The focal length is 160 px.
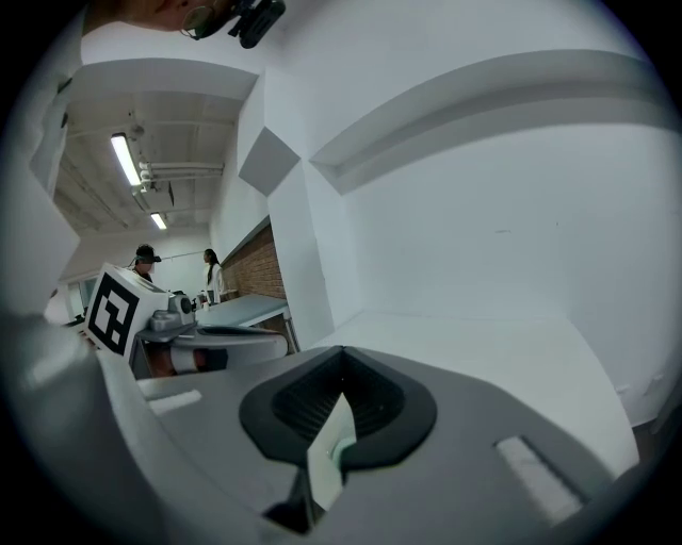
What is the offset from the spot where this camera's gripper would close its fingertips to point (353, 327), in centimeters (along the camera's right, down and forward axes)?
(5.1, 18.5, 50.9)

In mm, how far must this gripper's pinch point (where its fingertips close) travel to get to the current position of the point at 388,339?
451

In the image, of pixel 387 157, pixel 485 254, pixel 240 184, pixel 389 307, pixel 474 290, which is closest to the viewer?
pixel 485 254

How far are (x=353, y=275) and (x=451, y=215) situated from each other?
46.2 cm

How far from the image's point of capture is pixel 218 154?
2.027 metres

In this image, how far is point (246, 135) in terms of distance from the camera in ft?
1.993

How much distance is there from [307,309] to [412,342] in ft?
1.636

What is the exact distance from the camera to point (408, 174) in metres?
0.501

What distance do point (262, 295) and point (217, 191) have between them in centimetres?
241.9

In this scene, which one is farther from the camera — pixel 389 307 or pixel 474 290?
pixel 389 307

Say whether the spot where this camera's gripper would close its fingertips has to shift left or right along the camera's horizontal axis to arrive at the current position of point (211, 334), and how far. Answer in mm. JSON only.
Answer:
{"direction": "left", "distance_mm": 113}

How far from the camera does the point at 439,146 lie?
1.326 feet

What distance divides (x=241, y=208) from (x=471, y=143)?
1861 mm

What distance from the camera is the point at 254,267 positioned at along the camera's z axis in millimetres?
1863

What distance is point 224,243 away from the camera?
2.525 meters

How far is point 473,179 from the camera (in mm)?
368

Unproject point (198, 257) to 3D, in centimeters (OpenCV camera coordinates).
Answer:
(-503.9, -36.8, 454.2)

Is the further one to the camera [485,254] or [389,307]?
[389,307]

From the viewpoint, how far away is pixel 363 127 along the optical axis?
1.467 feet

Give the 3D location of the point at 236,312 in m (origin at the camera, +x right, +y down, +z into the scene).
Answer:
(-0.942, 0.400, 1.250)

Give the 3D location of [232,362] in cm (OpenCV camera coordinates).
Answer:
(-9.3, 8.1, 11.0)

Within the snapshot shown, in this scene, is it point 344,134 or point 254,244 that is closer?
point 344,134

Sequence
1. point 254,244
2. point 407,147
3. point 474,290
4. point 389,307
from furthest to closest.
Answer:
point 254,244
point 389,307
point 407,147
point 474,290

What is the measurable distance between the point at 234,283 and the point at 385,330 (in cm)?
345.1

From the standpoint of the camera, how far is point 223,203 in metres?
2.180

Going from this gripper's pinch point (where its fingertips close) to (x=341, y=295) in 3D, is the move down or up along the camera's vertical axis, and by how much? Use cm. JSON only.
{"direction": "down", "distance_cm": 6.5}

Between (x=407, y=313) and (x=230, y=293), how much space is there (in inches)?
148.96
